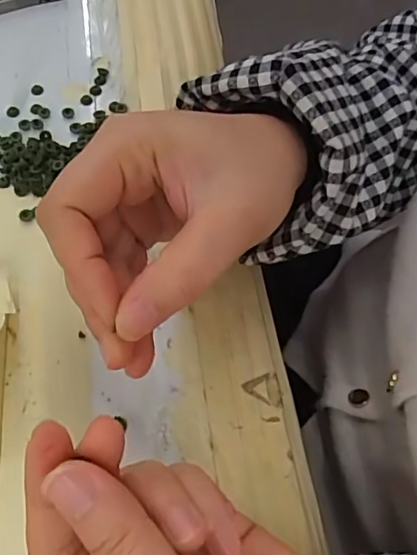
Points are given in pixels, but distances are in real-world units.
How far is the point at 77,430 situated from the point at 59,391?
0.019m

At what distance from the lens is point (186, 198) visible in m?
0.199

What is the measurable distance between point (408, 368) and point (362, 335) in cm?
8.1

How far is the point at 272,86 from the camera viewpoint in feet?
0.728

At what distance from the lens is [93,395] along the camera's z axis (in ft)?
0.799

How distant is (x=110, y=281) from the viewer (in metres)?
0.181

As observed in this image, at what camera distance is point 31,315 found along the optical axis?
252 mm

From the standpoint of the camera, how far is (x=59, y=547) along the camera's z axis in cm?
17.3

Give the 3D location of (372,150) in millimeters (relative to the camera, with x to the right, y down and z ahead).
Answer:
(75, -61, 264)

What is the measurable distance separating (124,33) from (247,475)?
26.6cm

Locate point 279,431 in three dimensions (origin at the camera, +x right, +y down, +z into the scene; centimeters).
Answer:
(2.9, 6.6, 24.8)

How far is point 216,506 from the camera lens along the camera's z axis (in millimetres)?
182

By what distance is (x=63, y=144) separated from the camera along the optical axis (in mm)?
294

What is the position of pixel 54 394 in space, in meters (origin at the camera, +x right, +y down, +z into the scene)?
(-0.070, 0.052, 0.242)

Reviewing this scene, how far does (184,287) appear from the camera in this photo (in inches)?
7.22

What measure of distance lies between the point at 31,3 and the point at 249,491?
1.045ft

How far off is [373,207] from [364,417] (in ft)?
0.392
